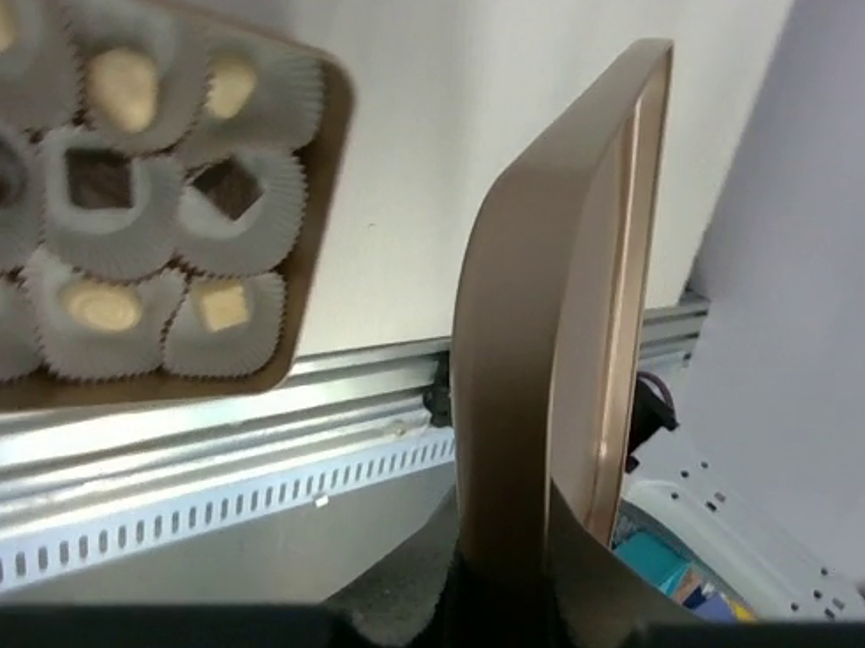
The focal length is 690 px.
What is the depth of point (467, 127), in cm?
46.3
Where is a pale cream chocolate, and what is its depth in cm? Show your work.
Pixel: (122, 85)
Endpoints: (122, 48), (122, 131)
Size in the image = 131 − 48 = 83 px
True size ≈ 3.4 cm
Distance from the camera = focal length × true size / size in the image = 690 × 3.4 / 83 = 28.3 cm
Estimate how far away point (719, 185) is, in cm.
72.2
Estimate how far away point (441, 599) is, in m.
0.075
